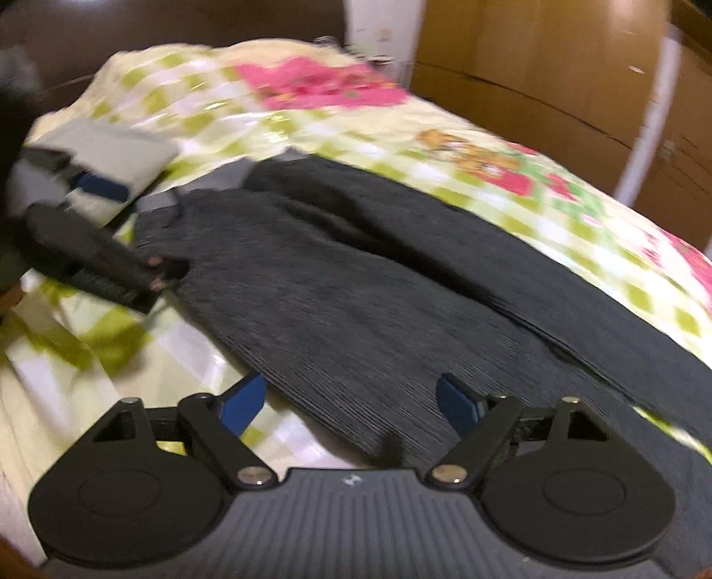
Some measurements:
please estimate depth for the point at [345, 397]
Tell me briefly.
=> I'd say 18.4 cm.
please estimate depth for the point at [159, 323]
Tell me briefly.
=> I'd say 21.5 cm.
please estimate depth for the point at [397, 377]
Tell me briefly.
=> I'd say 19.3 cm.
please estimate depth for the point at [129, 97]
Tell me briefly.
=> I'd say 50.4 cm.
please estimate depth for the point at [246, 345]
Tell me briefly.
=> I'd say 20.6 cm.
